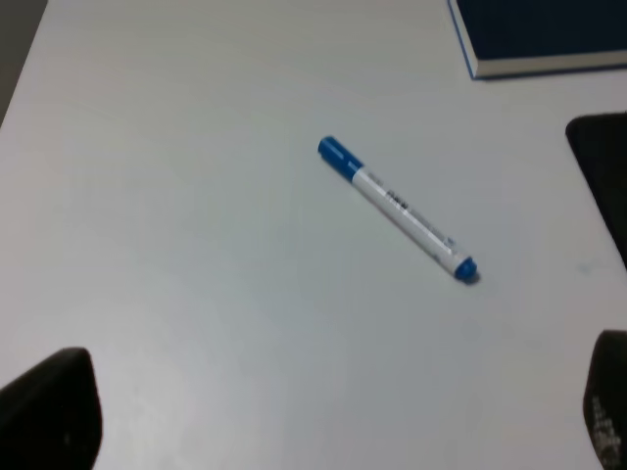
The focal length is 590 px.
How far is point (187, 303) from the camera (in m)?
0.362
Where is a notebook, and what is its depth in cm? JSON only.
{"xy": [507, 36], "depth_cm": 46.8}
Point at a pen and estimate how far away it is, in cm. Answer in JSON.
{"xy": [429, 239], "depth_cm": 37.2}
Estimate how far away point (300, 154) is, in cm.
42.3
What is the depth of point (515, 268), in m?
0.377
